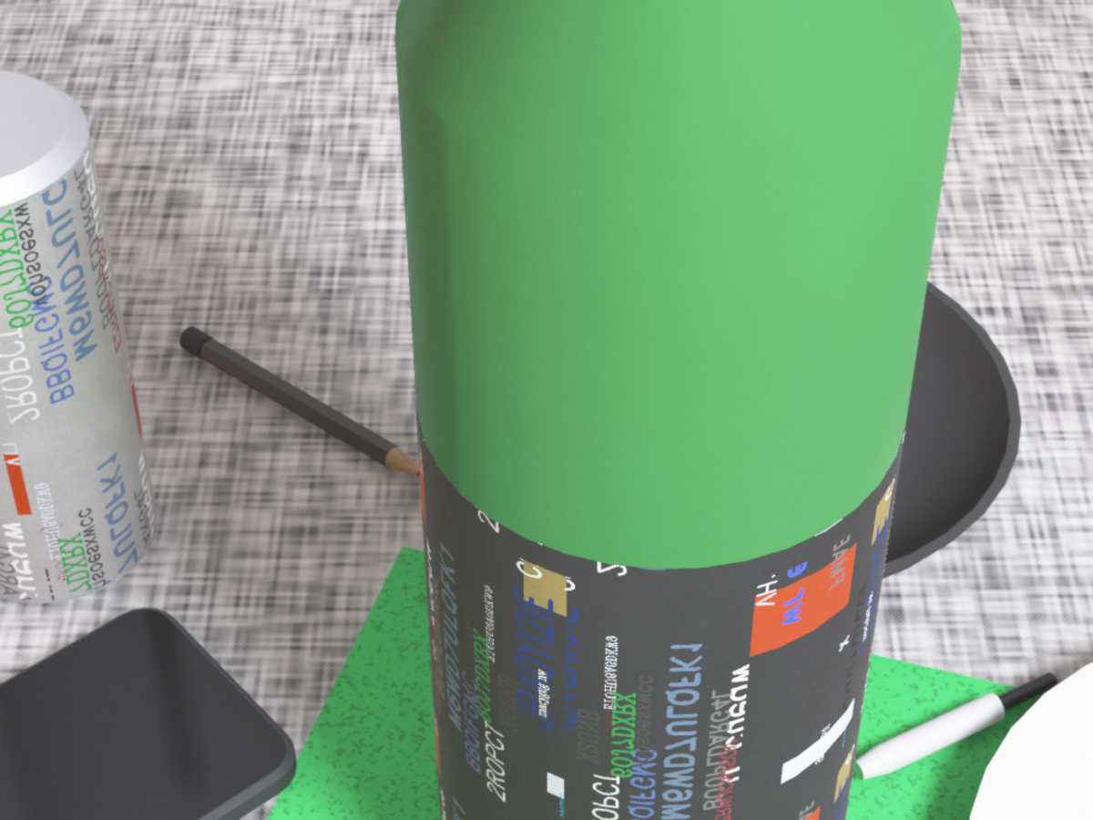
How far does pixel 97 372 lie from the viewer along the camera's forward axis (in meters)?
0.520

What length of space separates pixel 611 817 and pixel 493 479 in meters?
0.082

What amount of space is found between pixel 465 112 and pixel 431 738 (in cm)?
24.6

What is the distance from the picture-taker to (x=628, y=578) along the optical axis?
0.362 m

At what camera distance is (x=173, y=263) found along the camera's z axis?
0.664 meters

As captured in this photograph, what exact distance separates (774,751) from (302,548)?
0.207 m

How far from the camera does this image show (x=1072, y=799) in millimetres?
500

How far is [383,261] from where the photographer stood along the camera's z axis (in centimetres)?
66.5

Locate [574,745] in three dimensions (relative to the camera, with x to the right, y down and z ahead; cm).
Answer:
(0.5, 6.1, 39.6)

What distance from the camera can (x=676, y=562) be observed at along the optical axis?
0.358 meters

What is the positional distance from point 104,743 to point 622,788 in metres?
0.168

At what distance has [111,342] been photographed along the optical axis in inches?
20.56

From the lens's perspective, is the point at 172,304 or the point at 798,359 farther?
the point at 172,304

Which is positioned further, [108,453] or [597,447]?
[108,453]

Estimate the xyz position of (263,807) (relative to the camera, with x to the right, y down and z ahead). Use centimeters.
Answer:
(-6.7, 9.4, 51.5)

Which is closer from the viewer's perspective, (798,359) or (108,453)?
(798,359)

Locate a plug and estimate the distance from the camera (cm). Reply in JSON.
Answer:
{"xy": [946, 729], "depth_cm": 52.2}

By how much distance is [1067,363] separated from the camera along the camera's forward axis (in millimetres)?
630
